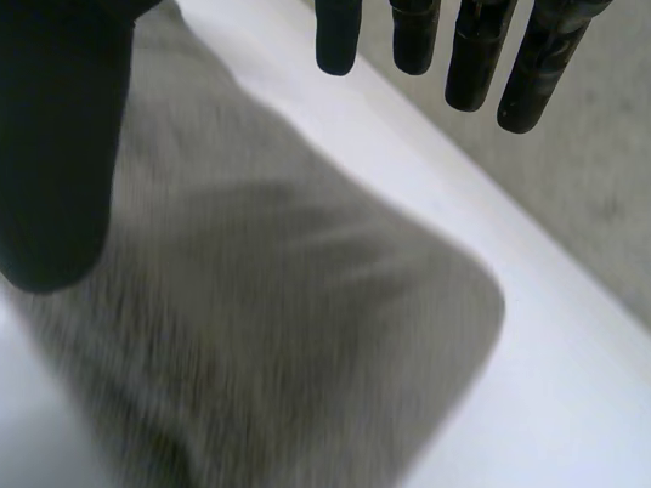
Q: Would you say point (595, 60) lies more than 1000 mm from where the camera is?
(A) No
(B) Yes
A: (A) No
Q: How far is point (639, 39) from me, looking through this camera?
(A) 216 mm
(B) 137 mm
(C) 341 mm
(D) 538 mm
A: (D) 538 mm
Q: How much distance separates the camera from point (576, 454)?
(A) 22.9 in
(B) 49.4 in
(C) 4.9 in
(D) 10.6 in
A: (D) 10.6 in
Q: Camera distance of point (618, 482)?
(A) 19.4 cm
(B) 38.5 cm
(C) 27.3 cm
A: (C) 27.3 cm
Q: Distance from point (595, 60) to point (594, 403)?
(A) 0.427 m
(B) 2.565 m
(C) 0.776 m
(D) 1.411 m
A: (A) 0.427 m
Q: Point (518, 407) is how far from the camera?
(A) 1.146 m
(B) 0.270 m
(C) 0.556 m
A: (B) 0.270 m
